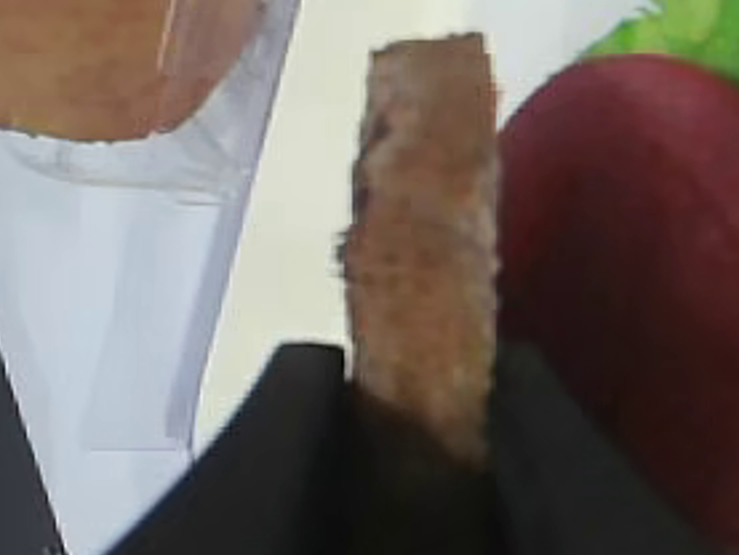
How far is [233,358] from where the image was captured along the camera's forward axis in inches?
11.35

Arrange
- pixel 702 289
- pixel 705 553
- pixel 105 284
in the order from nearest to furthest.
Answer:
1. pixel 705 553
2. pixel 702 289
3. pixel 105 284

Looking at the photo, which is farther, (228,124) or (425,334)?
(228,124)

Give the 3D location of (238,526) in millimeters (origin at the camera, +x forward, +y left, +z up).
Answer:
(87, 8, -16)

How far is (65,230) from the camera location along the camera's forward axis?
492 mm

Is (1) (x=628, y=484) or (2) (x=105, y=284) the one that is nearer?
(1) (x=628, y=484)

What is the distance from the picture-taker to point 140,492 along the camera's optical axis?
0.405m

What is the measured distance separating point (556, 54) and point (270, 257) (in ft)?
0.288

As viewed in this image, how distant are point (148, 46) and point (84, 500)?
19.5 centimetres

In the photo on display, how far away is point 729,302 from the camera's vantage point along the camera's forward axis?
142 mm

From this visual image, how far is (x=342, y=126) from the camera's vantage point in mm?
267

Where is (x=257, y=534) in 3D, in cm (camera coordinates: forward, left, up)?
(8.5, 0.7, -1.6)

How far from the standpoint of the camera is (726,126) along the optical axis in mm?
142

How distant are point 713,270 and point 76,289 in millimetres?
363

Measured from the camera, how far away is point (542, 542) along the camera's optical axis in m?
0.086

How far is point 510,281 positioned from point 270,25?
0.157 meters

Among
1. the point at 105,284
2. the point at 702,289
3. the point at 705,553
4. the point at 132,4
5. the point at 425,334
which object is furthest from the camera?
the point at 105,284

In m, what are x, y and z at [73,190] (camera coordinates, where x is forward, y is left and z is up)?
(0.488, 0.110, 0.033)

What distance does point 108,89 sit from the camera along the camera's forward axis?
316 mm

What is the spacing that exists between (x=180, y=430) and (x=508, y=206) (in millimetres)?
214

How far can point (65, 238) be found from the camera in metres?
0.492

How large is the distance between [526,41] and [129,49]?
124 mm

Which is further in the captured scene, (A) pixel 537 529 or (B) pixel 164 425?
(B) pixel 164 425
